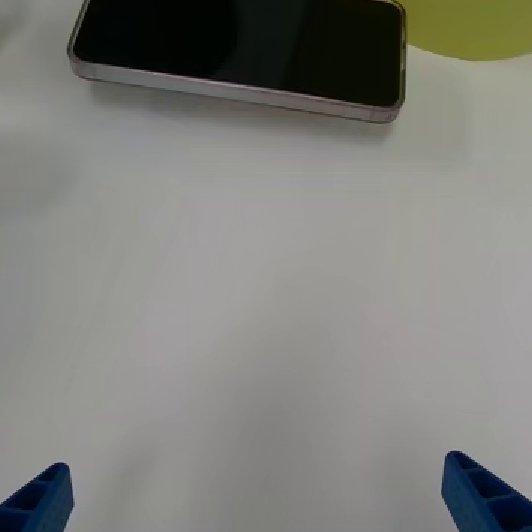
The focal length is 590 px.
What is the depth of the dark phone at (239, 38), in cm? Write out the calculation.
Real size: about 16.2 cm
Edge pixels: (80, 14), (404, 64)
Size in pixels = sqrt((404 - 80)^2 + (64 - 14)^2) = 328 px
Distance = focal length * real size / size in pixels = 590 * 16.2 / 328 = 29.1 cm
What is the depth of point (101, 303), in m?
0.26
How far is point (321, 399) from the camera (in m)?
0.25
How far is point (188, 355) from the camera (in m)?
0.25
